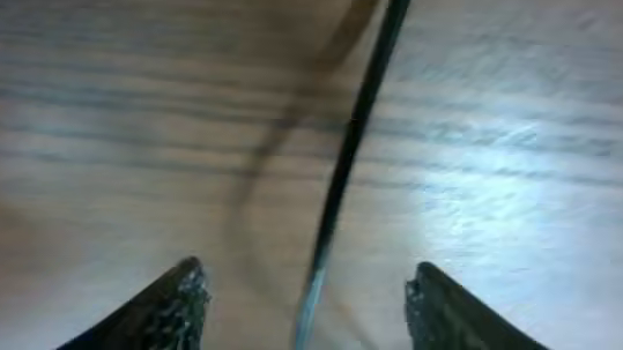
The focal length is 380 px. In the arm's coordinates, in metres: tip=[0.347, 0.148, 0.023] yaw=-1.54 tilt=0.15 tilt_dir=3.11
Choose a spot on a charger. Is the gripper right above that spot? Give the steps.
Charger: at (355, 131)
Going straight down, the gripper lands at: (312, 191)
Error right in the image ≈ 0.012 m
Error up in the image ≈ 0.027 m
Image right, in the arm's axes = (cos(yaw), sin(yaw)) = (cos(-1.54), sin(-1.54)) = (0.031, -1.000)
Image up, in the arm's axes = (-sin(yaw), cos(yaw)) = (1.000, 0.031)
Move = error right × image right + error up × image up = 0.012 × (0.031, -1.000) + 0.027 × (1.000, 0.031) = (0.027, -0.011) m
Goal = tip + move = (0.347, 0.148) + (0.027, -0.011) = (0.374, 0.137) m
Distance to move = √(0.027² + (-0.011)²) = 0.029 m
Lined up (within 0.02 m)? 0.029 ≥ 0.02, so no
